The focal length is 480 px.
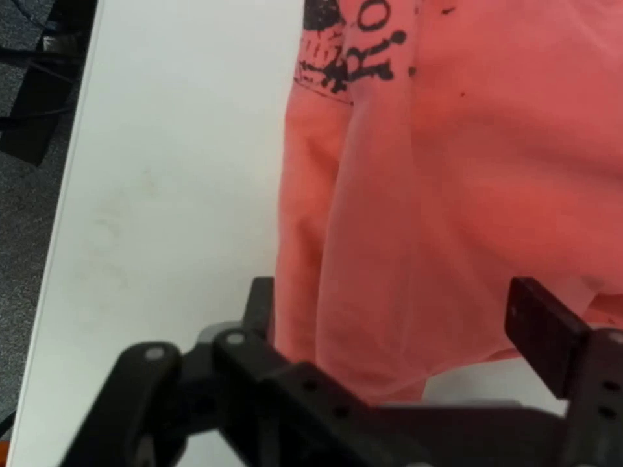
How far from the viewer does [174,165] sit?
22.3cm

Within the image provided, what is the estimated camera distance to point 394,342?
0.604ft

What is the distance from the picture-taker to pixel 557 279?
21.5 cm

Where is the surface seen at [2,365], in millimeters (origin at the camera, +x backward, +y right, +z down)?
(-965, -638, 273)

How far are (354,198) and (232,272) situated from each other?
97 millimetres

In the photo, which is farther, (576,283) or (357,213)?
(576,283)

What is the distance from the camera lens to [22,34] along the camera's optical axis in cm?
83.4

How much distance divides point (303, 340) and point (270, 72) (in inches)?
4.89

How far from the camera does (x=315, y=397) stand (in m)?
0.089

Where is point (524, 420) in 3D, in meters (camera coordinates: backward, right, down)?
(-0.093, 0.041, 0.036)

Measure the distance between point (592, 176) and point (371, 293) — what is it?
0.340 ft

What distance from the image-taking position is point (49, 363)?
0.767 feet

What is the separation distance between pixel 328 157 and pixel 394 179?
4.5cm

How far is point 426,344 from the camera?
19.7 centimetres

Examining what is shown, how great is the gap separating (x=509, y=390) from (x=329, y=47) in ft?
0.748

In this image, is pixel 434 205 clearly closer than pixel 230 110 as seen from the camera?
Yes

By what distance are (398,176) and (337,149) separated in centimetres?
4.2

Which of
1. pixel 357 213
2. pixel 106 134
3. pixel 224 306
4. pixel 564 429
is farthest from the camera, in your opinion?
pixel 224 306

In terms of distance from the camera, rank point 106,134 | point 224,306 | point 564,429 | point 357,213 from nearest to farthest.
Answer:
point 564,429 < point 357,213 < point 106,134 < point 224,306

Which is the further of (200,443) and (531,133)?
(200,443)

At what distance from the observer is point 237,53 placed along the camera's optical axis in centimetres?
21.6

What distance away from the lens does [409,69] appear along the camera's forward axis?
16.2 centimetres

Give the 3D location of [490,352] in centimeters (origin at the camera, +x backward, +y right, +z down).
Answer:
(-21.8, 8.1, 5.4)
